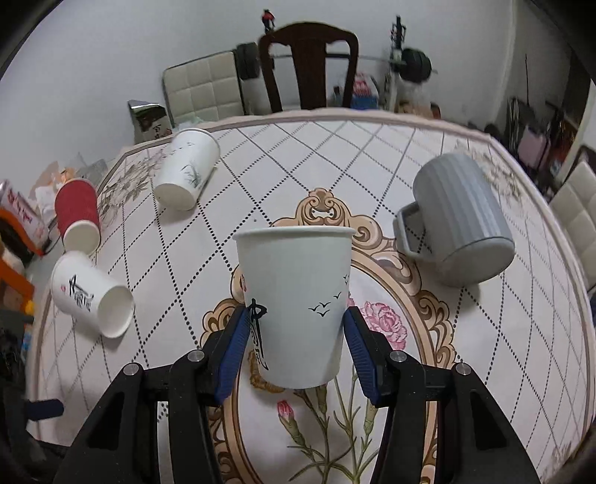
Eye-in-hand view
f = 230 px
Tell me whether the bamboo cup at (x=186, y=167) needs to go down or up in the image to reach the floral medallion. Down.
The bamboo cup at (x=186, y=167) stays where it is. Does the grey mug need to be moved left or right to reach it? Left.
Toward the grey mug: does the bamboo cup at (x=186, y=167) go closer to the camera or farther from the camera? Closer.
